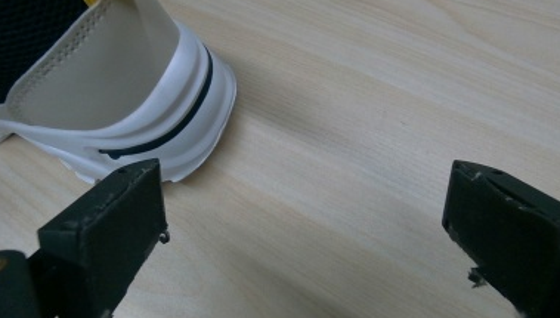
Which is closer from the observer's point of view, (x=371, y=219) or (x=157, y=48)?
(x=157, y=48)

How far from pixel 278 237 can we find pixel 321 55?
0.10m

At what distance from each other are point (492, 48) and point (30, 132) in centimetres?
22.2

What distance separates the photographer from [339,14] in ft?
0.61

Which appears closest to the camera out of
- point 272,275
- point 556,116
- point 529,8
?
point 272,275

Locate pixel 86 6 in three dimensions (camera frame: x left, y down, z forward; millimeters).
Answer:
(54, -42, 87)

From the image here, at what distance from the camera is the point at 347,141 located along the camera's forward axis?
0.15 m

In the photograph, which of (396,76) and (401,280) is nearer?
(401,280)

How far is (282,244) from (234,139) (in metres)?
0.06

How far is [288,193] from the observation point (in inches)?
5.76

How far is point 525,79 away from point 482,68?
2.1cm

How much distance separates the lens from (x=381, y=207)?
142mm

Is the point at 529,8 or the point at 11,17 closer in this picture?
the point at 11,17

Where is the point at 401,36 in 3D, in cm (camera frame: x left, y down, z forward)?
(-6.8, -6.9, 17.9)

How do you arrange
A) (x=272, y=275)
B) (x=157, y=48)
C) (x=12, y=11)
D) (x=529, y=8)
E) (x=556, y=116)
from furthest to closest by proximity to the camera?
(x=529, y=8) → (x=556, y=116) → (x=272, y=275) → (x=157, y=48) → (x=12, y=11)

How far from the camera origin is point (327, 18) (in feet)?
0.61

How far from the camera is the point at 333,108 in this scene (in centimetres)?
16.2

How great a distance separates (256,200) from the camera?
14.6cm

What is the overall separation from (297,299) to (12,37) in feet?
0.41

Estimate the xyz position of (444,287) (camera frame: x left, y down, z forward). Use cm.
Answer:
(-6.5, 5.1, 12.9)

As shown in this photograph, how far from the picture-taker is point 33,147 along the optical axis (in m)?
0.16

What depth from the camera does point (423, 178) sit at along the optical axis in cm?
14.7

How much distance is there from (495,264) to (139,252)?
0.09 m
